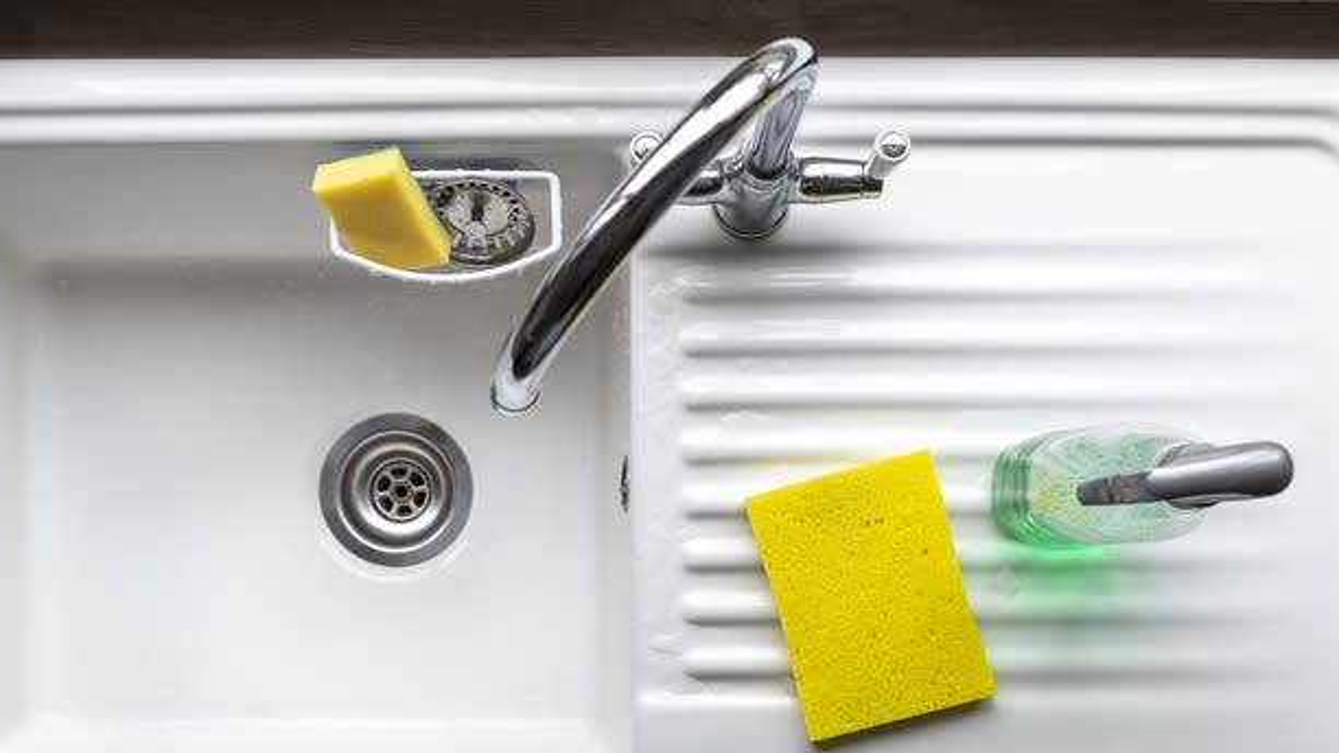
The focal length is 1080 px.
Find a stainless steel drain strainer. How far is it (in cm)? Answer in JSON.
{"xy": [394, 489], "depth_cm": 77.5}
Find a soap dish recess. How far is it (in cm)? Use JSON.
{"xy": [460, 272], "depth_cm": 70.8}
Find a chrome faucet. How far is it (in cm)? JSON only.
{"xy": [692, 182], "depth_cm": 48.4}
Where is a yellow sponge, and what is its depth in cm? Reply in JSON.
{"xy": [869, 596], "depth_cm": 63.3}
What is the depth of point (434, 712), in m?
0.753
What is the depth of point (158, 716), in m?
0.752
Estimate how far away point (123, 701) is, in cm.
75.2
